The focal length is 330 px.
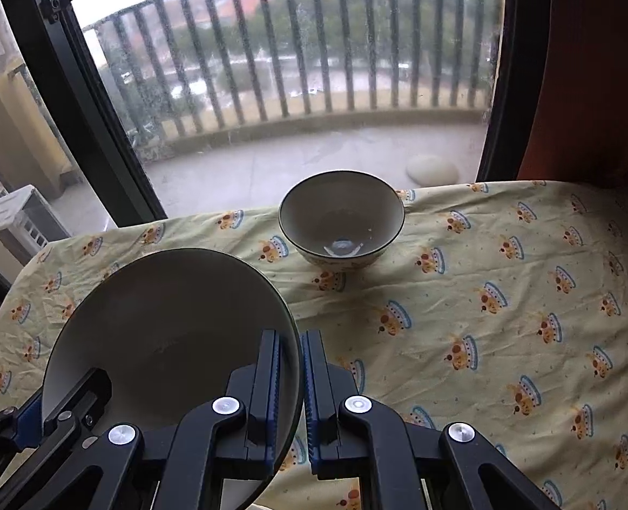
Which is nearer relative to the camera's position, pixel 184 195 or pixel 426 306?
pixel 426 306

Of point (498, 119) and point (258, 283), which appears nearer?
point (258, 283)

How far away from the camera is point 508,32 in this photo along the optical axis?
0.40 metres

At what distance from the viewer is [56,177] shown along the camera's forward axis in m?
1.87

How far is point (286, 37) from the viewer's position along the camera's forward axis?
444 mm

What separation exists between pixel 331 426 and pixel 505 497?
0.05 metres

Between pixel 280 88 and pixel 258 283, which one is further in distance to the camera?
pixel 280 88

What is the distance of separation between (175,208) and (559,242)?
73.2cm

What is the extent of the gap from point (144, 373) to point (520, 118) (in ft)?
2.21

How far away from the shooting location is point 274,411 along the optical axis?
0.08 metres

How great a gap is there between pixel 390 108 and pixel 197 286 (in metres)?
0.53

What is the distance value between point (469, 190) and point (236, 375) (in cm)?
43.6

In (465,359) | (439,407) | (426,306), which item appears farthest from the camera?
(426,306)

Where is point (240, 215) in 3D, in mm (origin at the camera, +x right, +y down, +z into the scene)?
(-98, -53, 439)

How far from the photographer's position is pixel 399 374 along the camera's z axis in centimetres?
29.0

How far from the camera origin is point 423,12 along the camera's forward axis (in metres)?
0.41

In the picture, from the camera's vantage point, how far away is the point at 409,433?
0.231ft

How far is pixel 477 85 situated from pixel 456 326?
45.0 centimetres

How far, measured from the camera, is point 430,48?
453 mm

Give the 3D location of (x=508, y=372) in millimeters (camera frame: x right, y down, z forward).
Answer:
(195, 114, 275)

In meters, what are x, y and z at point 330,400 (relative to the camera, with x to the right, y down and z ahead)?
(0.005, 0.038, 0.081)

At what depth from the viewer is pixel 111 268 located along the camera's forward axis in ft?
1.33

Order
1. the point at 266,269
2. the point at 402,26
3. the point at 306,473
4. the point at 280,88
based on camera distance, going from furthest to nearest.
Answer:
1. the point at 280,88
2. the point at 402,26
3. the point at 266,269
4. the point at 306,473
